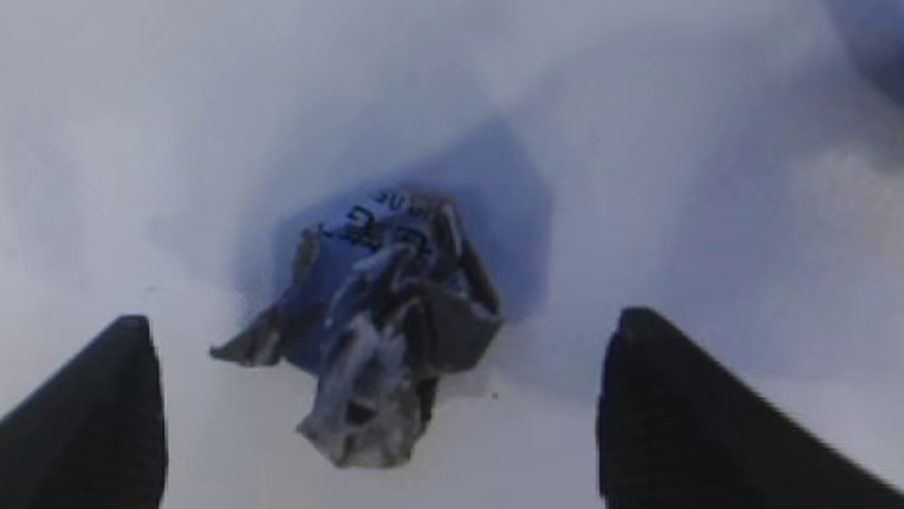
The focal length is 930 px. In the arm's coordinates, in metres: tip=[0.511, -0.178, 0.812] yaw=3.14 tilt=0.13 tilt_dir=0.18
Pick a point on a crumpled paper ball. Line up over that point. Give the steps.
Crumpled paper ball: pixel (377, 322)
Going straight down, the gripper lands at: (375, 338)
Error right in the image ~ 0.000 m
Error up in the image ~ 0.006 m
Image right, in the arm's axes = (cos(yaw), sin(yaw)) = (cos(3.14), sin(3.14)) = (-1.000, 0.002)
Image up, in the arm's axes = (-sin(yaw), cos(yaw)) = (-0.002, -1.000)
Move = error right * image right + error up * image up = 0.000 * (-1.000, 0.002) + 0.006 * (-0.002, -1.000) = (0.000, -0.006) m
Target = tip + move = (0.511, -0.178) + (0.000, -0.006) = (0.511, -0.184) m
Length of the move = sqrt(0.000**2 + (-0.006)**2) = 0.006 m
Lined up before the move (within 0.02 m)? 0.006 < 0.02, so yes
